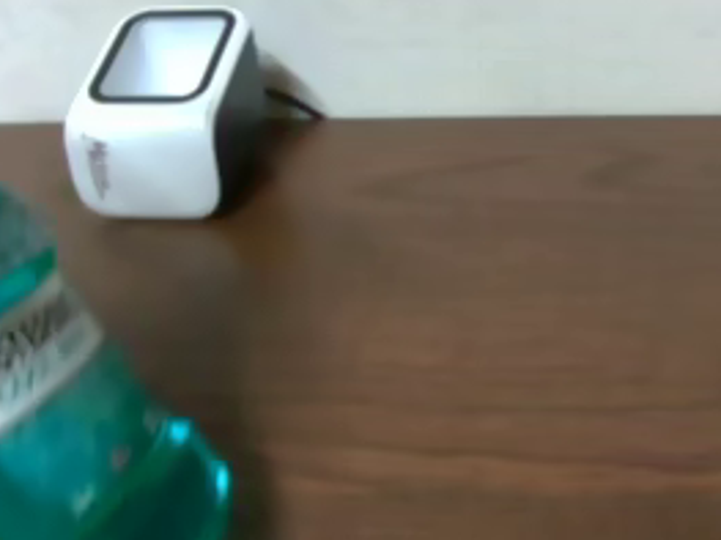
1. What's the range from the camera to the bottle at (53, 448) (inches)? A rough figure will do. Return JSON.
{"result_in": 10}
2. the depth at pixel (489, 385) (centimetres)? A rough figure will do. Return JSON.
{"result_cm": 37}
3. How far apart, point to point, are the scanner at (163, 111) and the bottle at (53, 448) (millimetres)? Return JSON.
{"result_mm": 294}
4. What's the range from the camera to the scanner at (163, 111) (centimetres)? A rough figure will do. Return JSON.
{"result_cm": 51}
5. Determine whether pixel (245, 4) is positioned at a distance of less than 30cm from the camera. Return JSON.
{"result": false}
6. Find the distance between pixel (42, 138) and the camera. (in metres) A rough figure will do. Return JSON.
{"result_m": 0.66}
